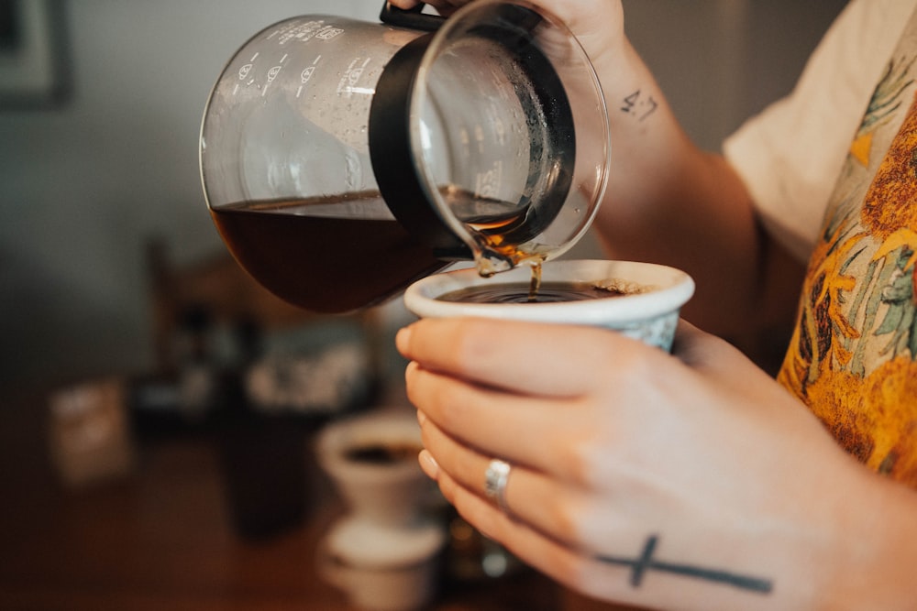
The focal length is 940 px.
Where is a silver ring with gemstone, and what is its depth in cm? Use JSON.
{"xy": [497, 483], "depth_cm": 31.0}
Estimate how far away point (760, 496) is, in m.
0.294
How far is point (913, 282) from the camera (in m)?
0.340
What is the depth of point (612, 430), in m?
0.286
